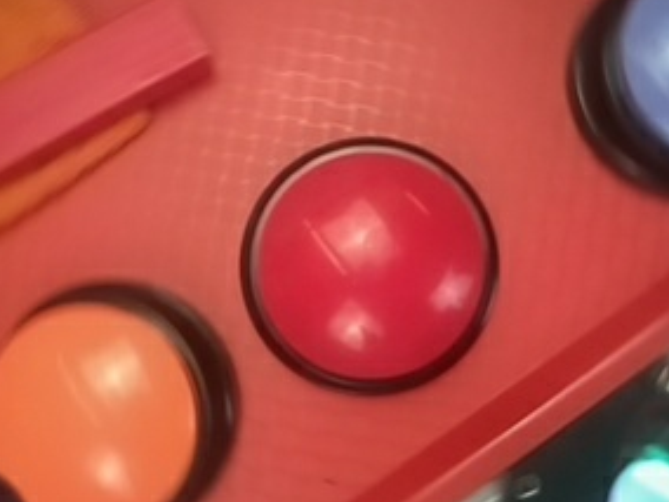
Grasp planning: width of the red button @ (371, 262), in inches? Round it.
I'd say 3 in.
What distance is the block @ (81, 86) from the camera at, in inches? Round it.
About 11 in from the camera.
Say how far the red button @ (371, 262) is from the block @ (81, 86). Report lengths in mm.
Around 121 mm, point to point.
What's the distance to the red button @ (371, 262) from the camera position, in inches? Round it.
The red button @ (371, 262) sits about 10 in away.
